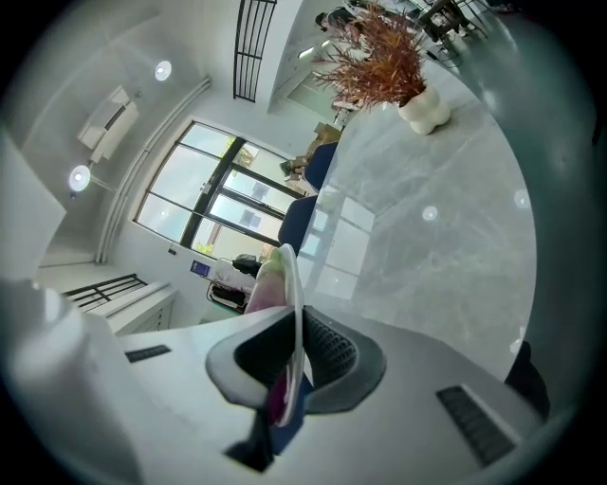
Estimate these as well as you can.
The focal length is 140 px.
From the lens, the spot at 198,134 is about 10.7 feet away.
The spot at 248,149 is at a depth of 12.3 feet.
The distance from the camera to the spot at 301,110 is 12.7 feet.
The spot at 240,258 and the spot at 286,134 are 12.2 feet apart.
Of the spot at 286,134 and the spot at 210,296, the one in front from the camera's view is the spot at 210,296.
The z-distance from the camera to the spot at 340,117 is 13.0 feet.
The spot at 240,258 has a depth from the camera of 9.7 feet.
